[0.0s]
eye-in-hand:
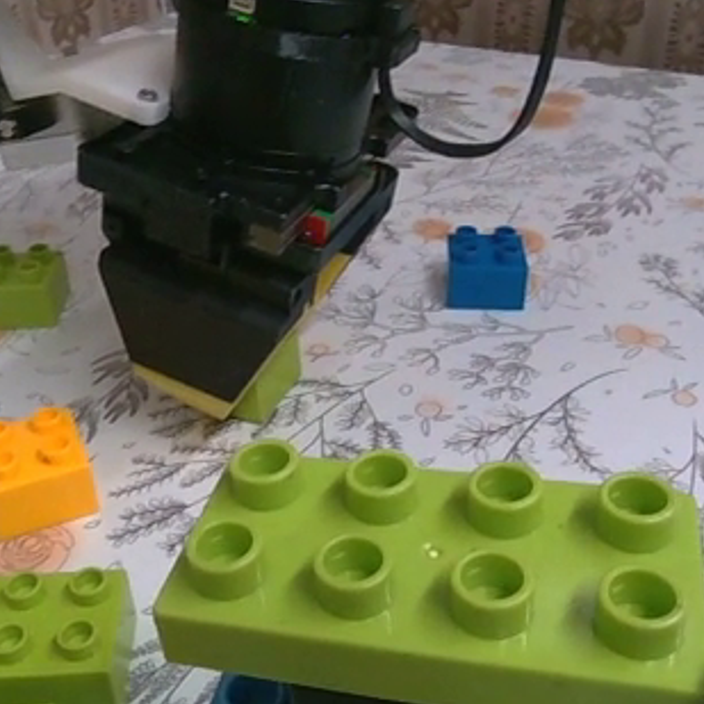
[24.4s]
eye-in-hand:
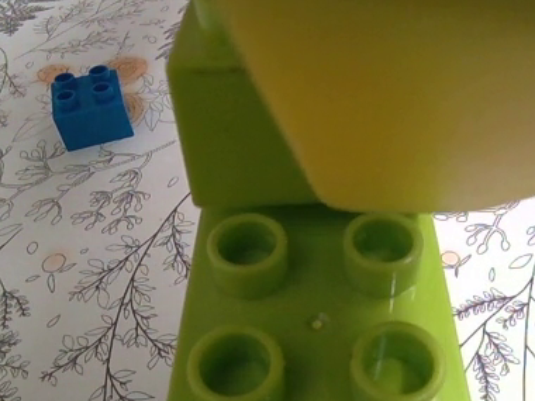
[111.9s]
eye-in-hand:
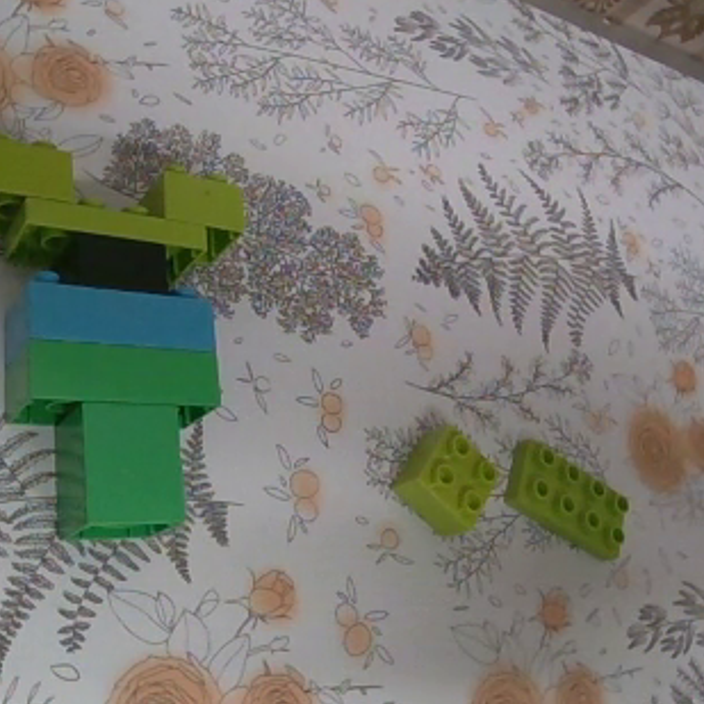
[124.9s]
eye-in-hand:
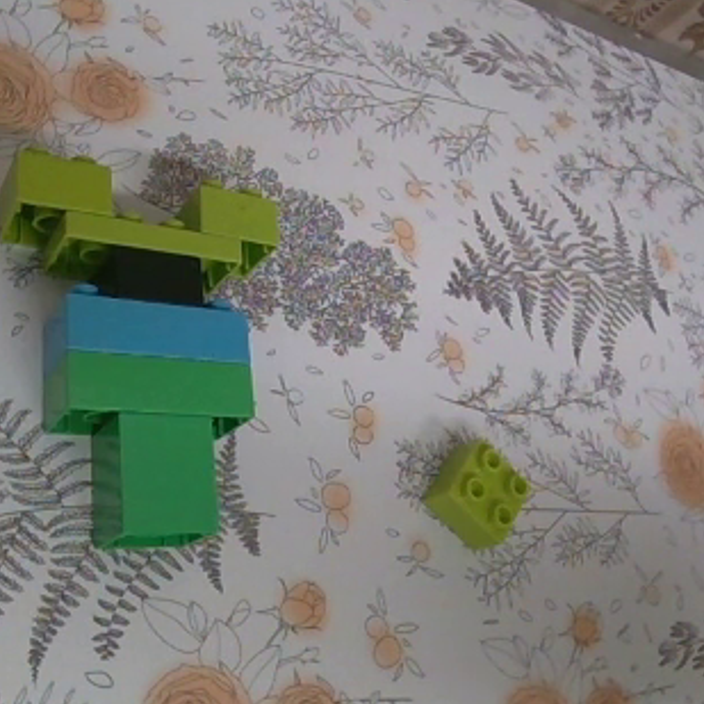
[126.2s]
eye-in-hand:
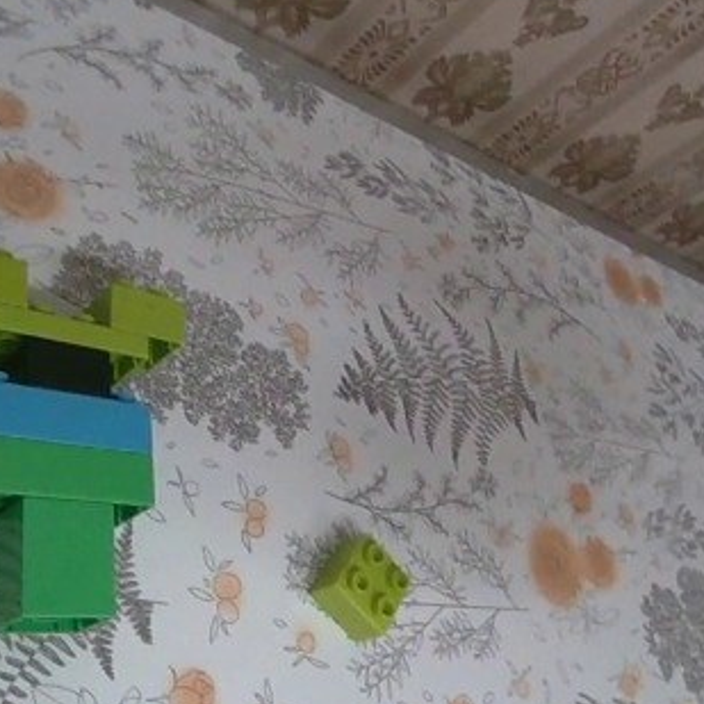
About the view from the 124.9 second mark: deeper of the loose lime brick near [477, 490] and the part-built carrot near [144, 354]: loose lime brick
